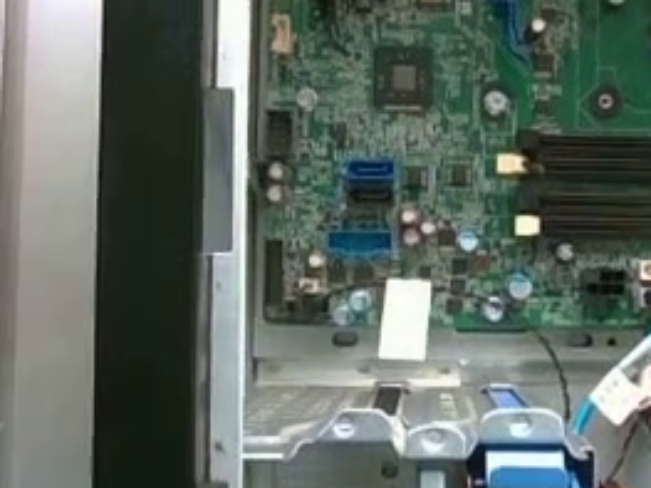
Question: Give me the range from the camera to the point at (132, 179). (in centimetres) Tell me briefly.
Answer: The z-distance from the camera to the point at (132, 179) is 19.1 centimetres.

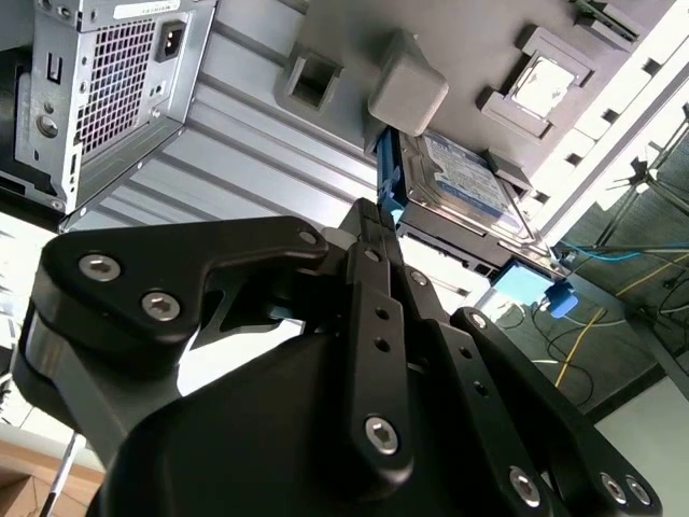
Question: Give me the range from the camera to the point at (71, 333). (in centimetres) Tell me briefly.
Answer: The z-distance from the camera to the point at (71, 333) is 7.1 centimetres.

